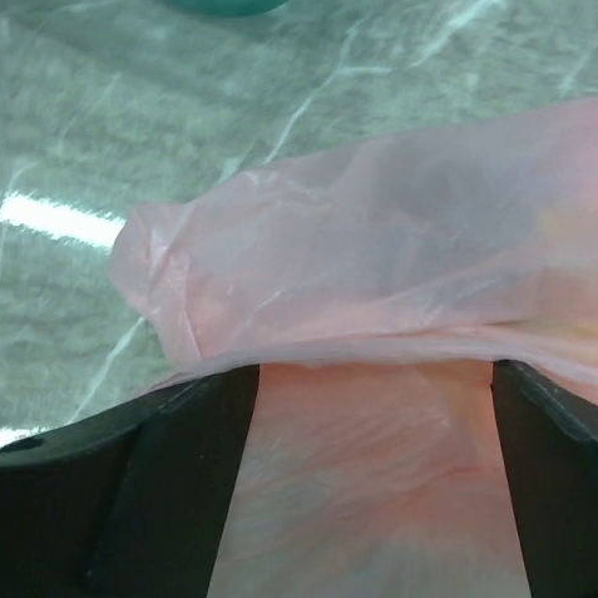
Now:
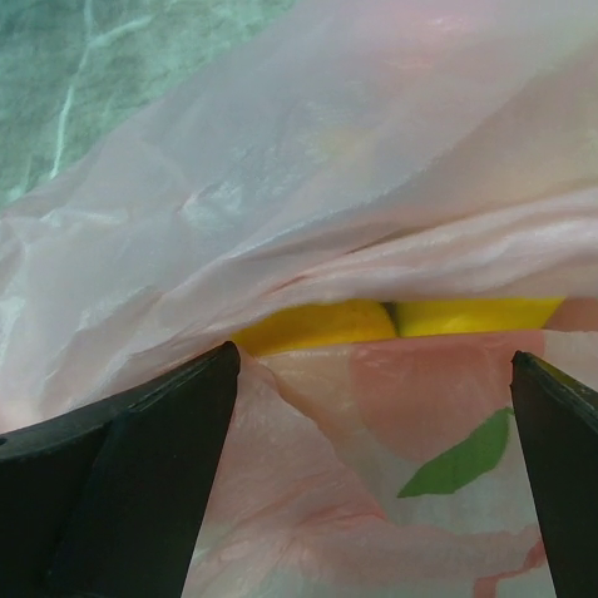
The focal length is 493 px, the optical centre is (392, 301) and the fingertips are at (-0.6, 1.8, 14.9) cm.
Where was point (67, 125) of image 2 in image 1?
[294, 126]
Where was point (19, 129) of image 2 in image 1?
[255, 113]
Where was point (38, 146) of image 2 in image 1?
[264, 132]
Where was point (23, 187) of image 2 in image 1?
[240, 160]
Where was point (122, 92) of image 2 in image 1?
[347, 117]
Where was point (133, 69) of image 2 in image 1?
[362, 104]
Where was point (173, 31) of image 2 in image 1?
[403, 88]
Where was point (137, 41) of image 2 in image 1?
[373, 84]
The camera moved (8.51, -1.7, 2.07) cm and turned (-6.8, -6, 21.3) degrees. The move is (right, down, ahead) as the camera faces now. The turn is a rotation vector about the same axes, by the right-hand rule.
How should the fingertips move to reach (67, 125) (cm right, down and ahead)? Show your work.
Same point in image 1: (294, 126)
Lens distortion: small
Without the rotation = (294, 126) rotated by (6.8, 6, -21.3) degrees = (274, 103)
Parallax in x = 274 - 67 = 207 px
Pixels from centre = 274 - 392 = -118 px
Depth = (focal length × move right - pixels from centre × move ahead) / parallax = (493 × 8.51 - (-118) × 2.07) / 207 = (4195.43 - (-244.26)) / 207 = 4439.69 / 207 = 21.4 cm
Right of the camera ≈ -14.4 cm
Down from the camera ≈ -7.8 cm
Offset = (right, down, depth) - fingertips = (-14.4, -7.8, 21.4) - (-0.6, 1.8, 14.9) = (-13.8, -9.6, 6.5) cm
If I closed now, would that point be between the fingertips? no
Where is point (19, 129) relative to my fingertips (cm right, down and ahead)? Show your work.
Same point in image 1: (255, 113)
Lens distortion: small
Without the rotation = (255, 113) rotated by (6.8, 6, -21.3) degrees = (233, 107)
Parallax in x = 233 - 19 = 214 px
Pixels from centre = 233 - 392 = -159 px
Depth = (focal length × move right - pixels from centre × move ahead) / parallax = (493 × 8.51 - (-159) × 2.07) / 214 = (4195.43 - (-329.13)) / 214 = 4524.56 / 214 = 21.1 cm
Right of the camera ≈ -16.2 cm
Down from the camera ≈ -7.5 cm
Offset = (right, down, depth) - fingertips = (-16.2, -7.5, 21.1) - (-0.6, 1.8, 14.9) = (-15.6, -9.3, 6.2) cm
If I closed now, would that point be between the fingertips? no
